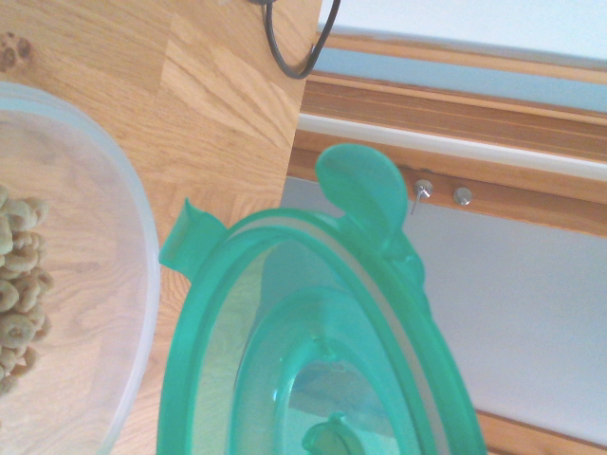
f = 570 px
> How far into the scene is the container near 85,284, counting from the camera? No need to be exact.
1 foot.
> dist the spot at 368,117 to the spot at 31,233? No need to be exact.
5 feet.
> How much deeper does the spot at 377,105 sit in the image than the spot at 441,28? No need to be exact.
3 feet.
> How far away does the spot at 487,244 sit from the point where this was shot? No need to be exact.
7 feet.
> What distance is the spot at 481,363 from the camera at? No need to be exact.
7 feet.
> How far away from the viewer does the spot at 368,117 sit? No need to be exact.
6 feet.
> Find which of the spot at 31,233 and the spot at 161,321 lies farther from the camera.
The spot at 161,321.
